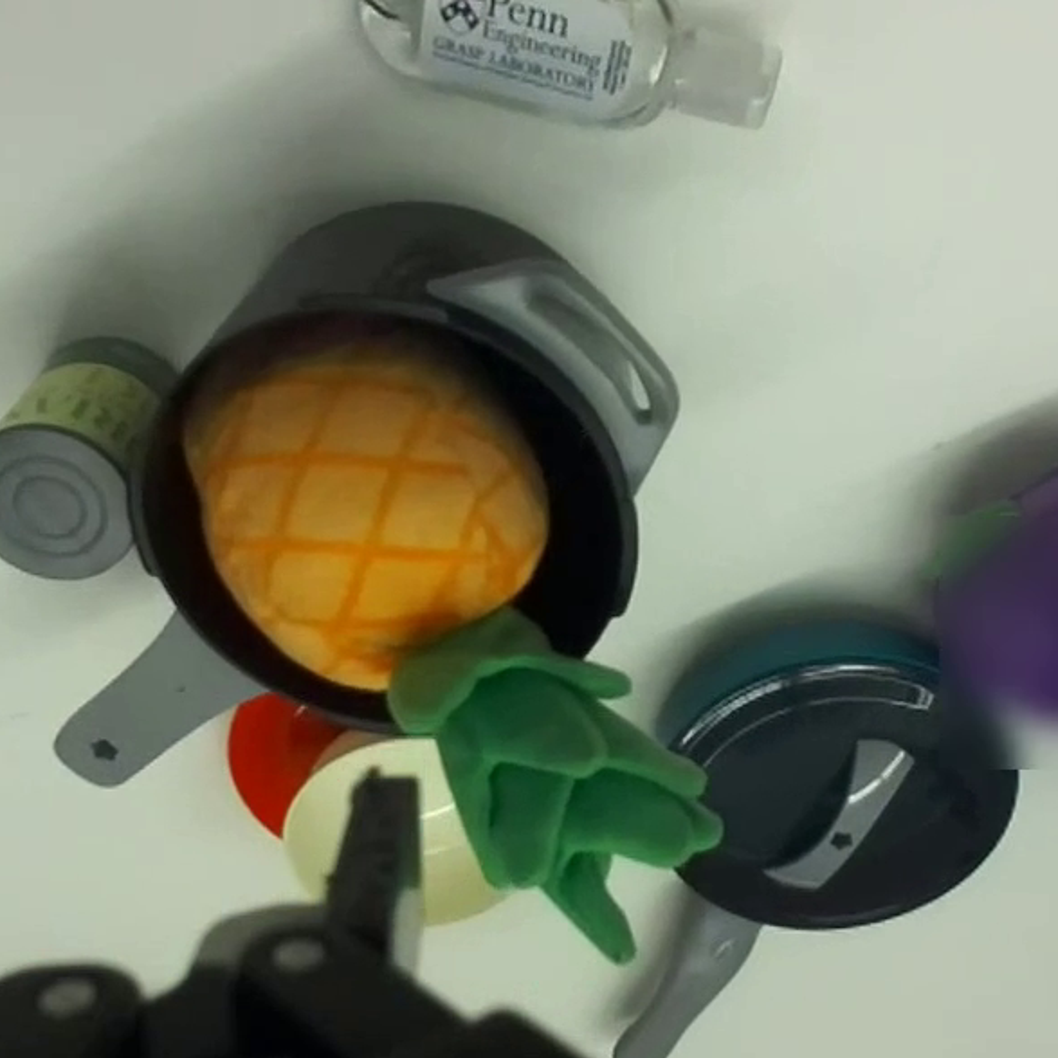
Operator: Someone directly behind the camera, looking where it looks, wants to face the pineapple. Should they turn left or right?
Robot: left
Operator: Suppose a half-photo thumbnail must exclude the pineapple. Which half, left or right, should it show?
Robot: right
